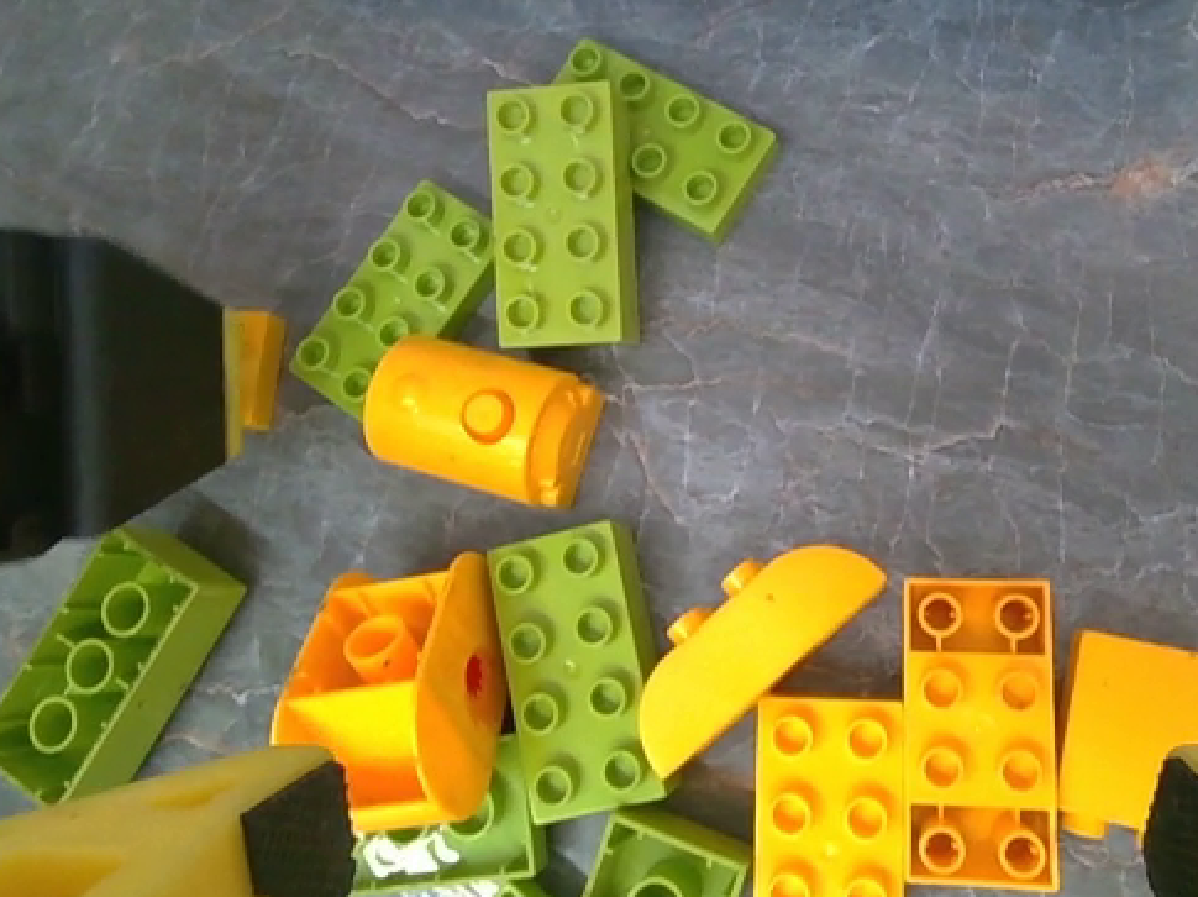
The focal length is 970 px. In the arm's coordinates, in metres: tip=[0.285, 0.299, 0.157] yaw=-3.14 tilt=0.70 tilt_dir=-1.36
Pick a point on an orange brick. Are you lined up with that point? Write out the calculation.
Orange brick: at (828, 754)
Where the gripper would land if it went straight down: (842, 713)
Gap right in the picture ≈ -0.004 m
Gap up in the picture ≈ -0.009 m
Picture right, in the arm's axes = (cos(yaw), sin(yaw)) = (cos(-3.14), sin(-3.14)) = (-1.000, -0.002)
Picture up, in the arm's axes = (-sin(yaw), cos(yaw)) = (0.002, -1.000)
Move = gap right × picture right + gap up × picture up = -0.004 × (-1.000, -0.002) + (-0.009) × (0.002, -1.000) = (0.004, 0.009) m
Goal = tip + move = (0.285, 0.299) + (0.004, 0.009) = (0.289, 0.308) m
Distance to move = √(0.004² + 0.009²) = 0.010 m
Lined up (within 0.02 m)? 0.010 < 0.02, so yes
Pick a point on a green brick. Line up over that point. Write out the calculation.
Green brick: at (77, 720)
Where the gripper would land if it went straight down: (842, 713)
Gap right in the picture ≈ -0.186 m
Gap up in the picture ≈ -0.004 m
Picture right, in the arm's axes = (cos(yaw), sin(yaw)) = (cos(-3.14), sin(-3.14)) = (-1.000, -0.002)
Picture up, in the arm's axes = (-sin(yaw), cos(yaw)) = (0.002, -1.000)
Move = gap right × picture right + gap up × picture up = -0.186 × (-1.000, -0.002) + (-0.004) × (0.002, -1.000) = (0.186, 0.004) m
Goal = tip + move = (0.285, 0.299) + (0.186, 0.004) = (0.471, 0.303) m
Distance to move = √(0.186² + 0.004²) = 0.186 m
Lined up before the move (within 0.02 m)? 0.186 ≥ 0.02, so no
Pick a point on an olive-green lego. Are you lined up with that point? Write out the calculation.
Olive-green lego: at (697, 156)
Where the gripper would land if it went straight down: (842, 713)
Gap right in the picture ≈ -0.036 m
Gap up in the picture ≈ 0.139 m
Picture right, in the arm's axes = (cos(yaw), sin(yaw)) = (cos(-3.14), sin(-3.14)) = (-1.000, -0.002)
Picture up, in the arm's axes = (-sin(yaw), cos(yaw)) = (0.002, -1.000)
Move = gap right × picture right + gap up × picture up = -0.036 × (-1.000, -0.002) + 0.139 × (0.002, -1.000) = (0.036, -0.139) m
Goal = tip + move = (0.285, 0.299) + (0.036, -0.139) = (0.321, 0.160) m
Distance to move = √(0.036² + (-0.139)²) = 0.144 m
Lined up (within 0.02 m)? 0.144 ≥ 0.02, so no
